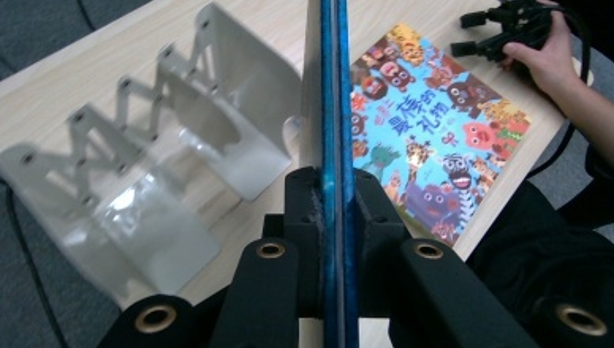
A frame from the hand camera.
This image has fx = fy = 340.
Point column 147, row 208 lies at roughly 41.4 cm from the camera.
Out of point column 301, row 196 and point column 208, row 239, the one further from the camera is point column 208, row 239.
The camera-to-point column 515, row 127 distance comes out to 51.2 cm.
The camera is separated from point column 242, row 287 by 6.1 cm.
